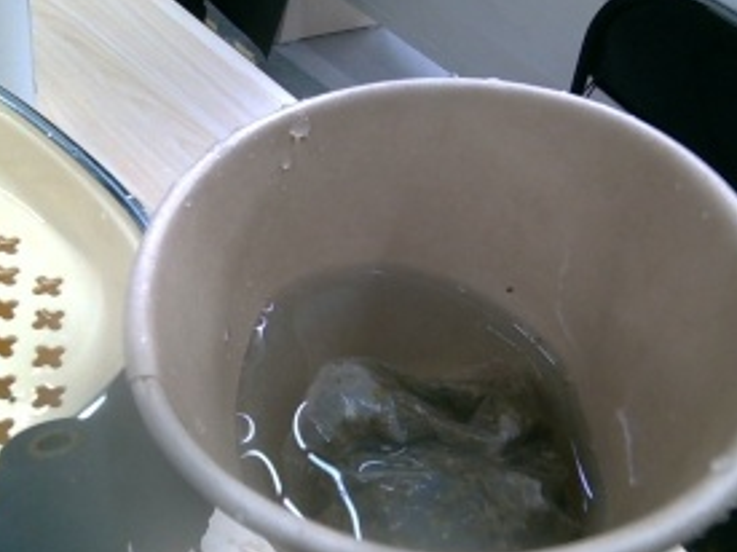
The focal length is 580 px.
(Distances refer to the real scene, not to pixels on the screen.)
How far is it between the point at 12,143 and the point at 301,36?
194.2 cm

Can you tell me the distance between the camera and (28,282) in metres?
0.15

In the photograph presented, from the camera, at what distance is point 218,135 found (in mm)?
394

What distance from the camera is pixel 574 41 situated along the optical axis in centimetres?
134.3

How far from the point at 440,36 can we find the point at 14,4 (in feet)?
4.78

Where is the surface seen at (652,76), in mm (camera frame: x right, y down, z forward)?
(365, -257, 754)

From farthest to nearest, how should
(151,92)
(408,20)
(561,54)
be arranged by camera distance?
(408,20)
(561,54)
(151,92)

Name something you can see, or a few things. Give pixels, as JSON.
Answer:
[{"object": "paper cup", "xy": [467, 330]}]

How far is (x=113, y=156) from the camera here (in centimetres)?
34.8

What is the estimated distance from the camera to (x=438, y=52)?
1.57 meters

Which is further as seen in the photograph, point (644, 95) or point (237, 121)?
point (644, 95)

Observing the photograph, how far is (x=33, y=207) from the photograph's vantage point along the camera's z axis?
0.540 ft

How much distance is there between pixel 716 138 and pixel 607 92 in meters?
0.18

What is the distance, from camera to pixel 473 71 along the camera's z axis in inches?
60.49

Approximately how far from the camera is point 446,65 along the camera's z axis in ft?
5.18

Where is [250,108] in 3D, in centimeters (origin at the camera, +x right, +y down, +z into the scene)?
(-8.6, -12.2, 42.8)

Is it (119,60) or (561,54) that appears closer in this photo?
(119,60)

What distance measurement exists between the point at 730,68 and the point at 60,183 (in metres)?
0.73
